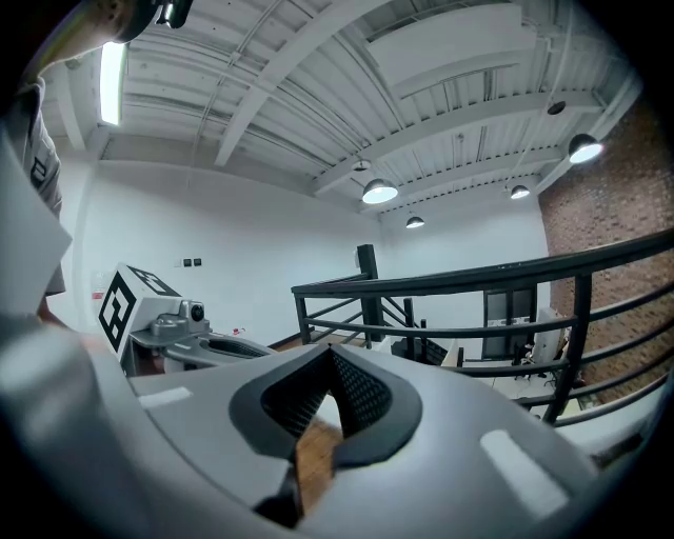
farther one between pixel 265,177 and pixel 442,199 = pixel 442,199
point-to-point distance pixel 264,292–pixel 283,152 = 225 cm
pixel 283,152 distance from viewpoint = 222 cm
